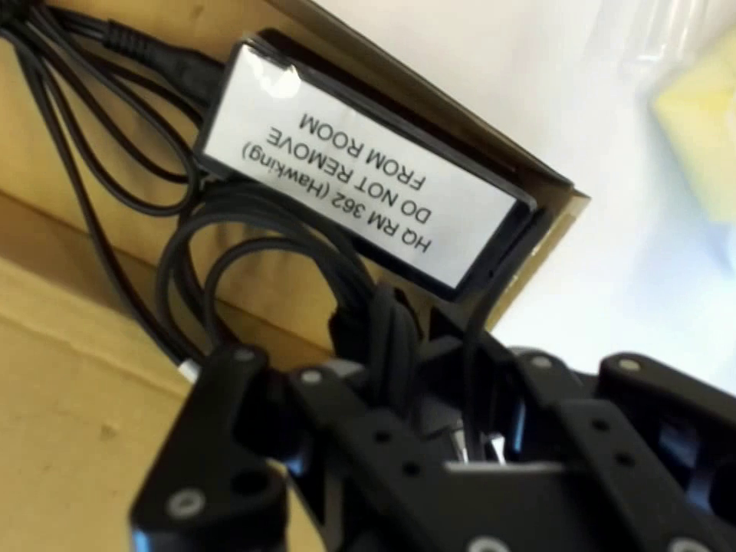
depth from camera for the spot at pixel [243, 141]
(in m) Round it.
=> 0.18
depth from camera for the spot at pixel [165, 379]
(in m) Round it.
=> 0.20
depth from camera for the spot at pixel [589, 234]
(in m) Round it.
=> 0.29
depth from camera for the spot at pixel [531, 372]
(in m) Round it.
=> 0.12
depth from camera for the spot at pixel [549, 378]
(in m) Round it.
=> 0.12
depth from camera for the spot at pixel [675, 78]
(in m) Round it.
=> 0.25
